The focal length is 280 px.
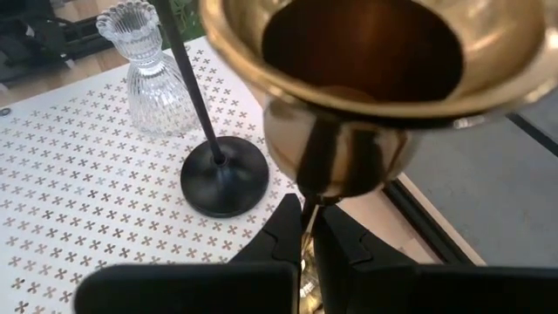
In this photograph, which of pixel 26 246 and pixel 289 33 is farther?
pixel 26 246

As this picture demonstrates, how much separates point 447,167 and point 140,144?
5.088 feet

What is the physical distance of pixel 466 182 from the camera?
139.7 cm

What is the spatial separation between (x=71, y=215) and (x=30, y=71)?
1.379 feet

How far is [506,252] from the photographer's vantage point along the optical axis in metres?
1.23

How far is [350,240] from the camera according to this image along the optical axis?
0.07m

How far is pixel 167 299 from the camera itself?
0.03 metres

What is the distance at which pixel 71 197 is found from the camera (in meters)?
0.21

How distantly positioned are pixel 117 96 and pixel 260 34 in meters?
0.24

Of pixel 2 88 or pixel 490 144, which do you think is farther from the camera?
pixel 490 144

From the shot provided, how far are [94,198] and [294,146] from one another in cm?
21.2

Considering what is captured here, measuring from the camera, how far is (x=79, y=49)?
19.73 inches

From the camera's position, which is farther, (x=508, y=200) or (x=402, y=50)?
(x=508, y=200)

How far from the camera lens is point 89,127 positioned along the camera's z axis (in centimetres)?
24.7

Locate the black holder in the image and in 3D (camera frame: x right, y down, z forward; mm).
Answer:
(221, 178), at (-43, 14, 211)

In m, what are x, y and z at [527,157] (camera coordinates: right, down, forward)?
(1.311, -0.011, 1.481)

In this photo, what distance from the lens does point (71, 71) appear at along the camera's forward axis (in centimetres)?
49.2

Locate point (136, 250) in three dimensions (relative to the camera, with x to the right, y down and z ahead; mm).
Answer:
(-102, 65, 199)

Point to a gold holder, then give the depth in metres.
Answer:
[350, 78], 0.088 metres
